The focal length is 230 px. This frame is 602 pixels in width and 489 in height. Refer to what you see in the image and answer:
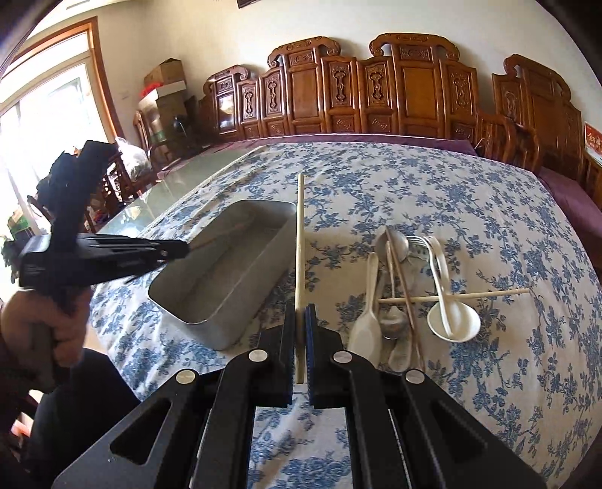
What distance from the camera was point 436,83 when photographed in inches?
32.44

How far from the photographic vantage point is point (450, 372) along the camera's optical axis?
0.157m

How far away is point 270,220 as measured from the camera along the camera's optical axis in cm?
35.9

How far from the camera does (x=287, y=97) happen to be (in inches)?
50.73

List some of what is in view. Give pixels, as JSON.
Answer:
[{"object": "pale wall", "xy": [225, 34]}, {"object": "wood-framed window", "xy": [45, 98]}]

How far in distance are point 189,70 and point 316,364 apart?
2.454m

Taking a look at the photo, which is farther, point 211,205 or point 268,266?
point 211,205

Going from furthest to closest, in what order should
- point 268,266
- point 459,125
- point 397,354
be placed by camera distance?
point 459,125, point 268,266, point 397,354

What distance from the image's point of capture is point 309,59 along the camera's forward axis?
3.536 ft

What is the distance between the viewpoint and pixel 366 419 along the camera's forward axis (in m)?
0.050

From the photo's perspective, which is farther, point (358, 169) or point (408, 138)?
point (408, 138)

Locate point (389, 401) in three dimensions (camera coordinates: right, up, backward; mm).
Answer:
(32, -52, -65)

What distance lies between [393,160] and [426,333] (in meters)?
0.466

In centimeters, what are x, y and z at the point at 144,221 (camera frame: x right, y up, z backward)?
(-43.2, 9.1, -53.8)

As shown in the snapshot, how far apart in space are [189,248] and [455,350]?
0.976 feet

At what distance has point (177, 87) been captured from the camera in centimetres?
144.0

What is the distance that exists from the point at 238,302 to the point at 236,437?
182 millimetres

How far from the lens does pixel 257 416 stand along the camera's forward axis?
0.542 feet
